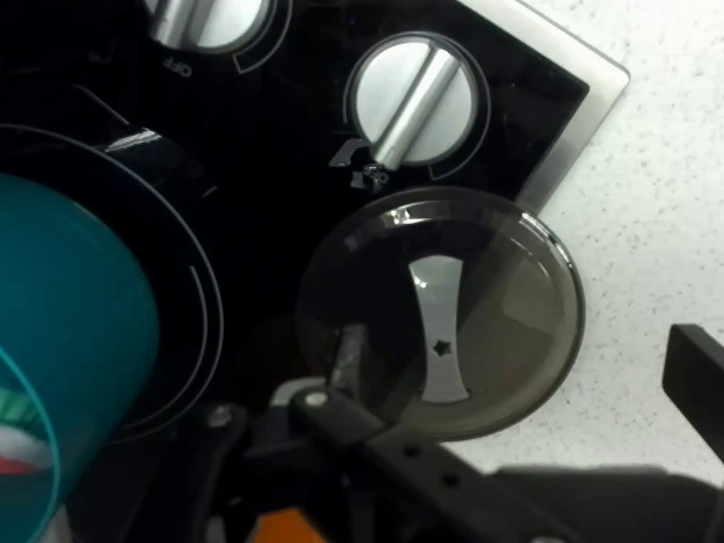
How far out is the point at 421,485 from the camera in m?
0.084

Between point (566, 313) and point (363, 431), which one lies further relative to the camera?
point (566, 313)

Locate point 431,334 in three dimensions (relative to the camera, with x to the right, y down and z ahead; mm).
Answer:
(27, 25, 216)

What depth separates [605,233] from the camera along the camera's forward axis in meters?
0.205

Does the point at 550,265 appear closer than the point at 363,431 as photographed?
No

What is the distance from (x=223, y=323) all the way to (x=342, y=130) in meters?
0.093

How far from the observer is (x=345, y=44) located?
183 mm

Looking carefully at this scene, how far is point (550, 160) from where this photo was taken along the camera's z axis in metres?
0.193

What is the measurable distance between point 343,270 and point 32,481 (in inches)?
4.87

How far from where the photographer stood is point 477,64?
0.181 meters

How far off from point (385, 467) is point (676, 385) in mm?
101

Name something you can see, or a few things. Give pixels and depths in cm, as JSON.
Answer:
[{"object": "lid", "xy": [511, 361], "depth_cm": 21.7}, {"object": "teal container", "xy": [75, 249], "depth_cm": 17.9}]

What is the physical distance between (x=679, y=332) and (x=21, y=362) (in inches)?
6.75

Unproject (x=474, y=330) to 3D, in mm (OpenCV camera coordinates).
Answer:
(44, 23, 213)

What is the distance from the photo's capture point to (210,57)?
0.616 feet

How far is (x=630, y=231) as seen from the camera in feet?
0.668

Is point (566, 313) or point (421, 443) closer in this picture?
point (421, 443)

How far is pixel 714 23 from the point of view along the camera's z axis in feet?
0.565
